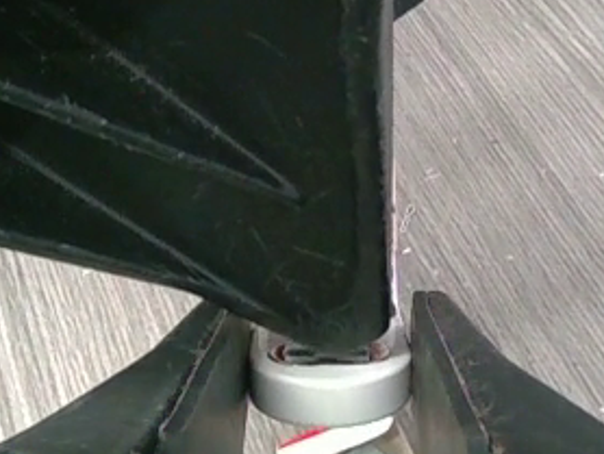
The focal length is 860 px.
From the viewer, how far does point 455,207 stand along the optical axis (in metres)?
0.312

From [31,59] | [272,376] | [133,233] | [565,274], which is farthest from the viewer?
[565,274]

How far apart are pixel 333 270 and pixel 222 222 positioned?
0.054 ft

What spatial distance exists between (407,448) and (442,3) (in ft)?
0.628

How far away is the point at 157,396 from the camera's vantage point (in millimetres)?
96

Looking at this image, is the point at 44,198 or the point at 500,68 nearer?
the point at 44,198

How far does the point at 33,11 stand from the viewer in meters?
0.086

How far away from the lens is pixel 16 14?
0.084 m

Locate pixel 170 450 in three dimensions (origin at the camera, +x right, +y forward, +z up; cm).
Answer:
(-1.3, 8.3, -2.1)

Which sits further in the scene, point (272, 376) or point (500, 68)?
point (500, 68)

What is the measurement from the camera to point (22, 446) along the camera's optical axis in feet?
0.267

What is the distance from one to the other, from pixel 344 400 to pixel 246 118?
0.055 meters

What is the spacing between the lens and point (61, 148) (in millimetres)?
102

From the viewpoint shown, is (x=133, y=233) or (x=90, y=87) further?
(x=133, y=233)

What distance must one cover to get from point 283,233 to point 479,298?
0.195 metres

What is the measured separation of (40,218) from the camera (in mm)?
103

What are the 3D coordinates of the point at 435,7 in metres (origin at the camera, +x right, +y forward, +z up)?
(0.057, 0.360, 0.094)

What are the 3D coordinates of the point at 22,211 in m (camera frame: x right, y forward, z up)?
(-0.033, 0.102, 0.002)

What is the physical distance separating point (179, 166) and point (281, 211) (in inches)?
0.64

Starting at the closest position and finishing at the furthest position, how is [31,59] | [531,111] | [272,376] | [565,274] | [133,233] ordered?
[31,59], [133,233], [272,376], [565,274], [531,111]

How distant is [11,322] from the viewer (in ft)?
1.023

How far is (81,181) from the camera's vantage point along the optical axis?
0.349 feet
